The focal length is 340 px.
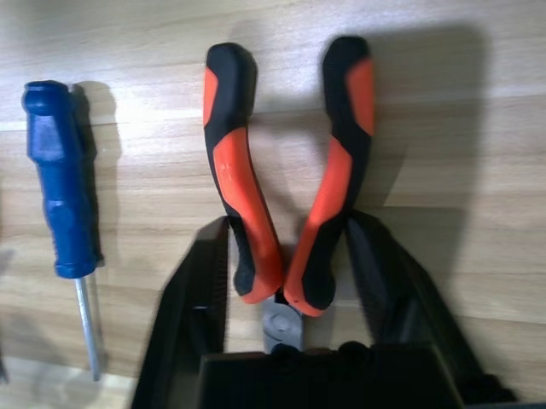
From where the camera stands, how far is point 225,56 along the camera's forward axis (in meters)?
0.097

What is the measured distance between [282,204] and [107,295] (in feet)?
0.354

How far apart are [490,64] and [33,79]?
0.588 feet

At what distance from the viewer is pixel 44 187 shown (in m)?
0.145

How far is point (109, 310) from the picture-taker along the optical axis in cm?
17.4

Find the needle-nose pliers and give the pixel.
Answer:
[244,194]

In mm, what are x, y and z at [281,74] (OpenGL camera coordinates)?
(5, 46, -118)

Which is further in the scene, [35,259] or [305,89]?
[35,259]

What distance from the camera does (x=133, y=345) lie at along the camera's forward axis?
0.176 meters

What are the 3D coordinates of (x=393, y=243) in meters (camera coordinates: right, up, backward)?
(0.035, -0.011, -0.093)

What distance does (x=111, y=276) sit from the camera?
0.168 meters

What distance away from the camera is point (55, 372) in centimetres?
19.8

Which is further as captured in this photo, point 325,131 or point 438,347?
point 325,131

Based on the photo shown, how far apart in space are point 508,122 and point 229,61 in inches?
3.45

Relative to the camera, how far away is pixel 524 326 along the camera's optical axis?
122 mm

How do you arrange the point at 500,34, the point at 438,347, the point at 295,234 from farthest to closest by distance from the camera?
the point at 295,234, the point at 500,34, the point at 438,347

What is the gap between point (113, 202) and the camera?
0.155 meters
